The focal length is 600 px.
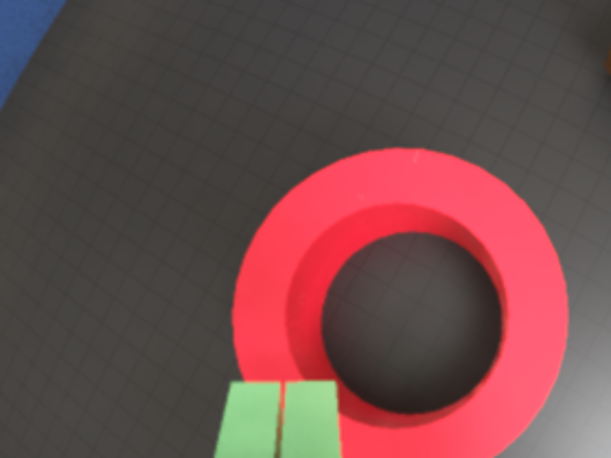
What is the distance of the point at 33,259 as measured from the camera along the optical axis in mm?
302

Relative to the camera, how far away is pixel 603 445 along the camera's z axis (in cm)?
20.7

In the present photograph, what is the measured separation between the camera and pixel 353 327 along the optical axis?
0.246 meters

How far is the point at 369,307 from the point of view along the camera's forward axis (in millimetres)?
246

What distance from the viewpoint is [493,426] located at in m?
0.178

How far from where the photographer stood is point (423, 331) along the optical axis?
237 millimetres

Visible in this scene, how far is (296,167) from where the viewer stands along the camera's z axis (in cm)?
26.8
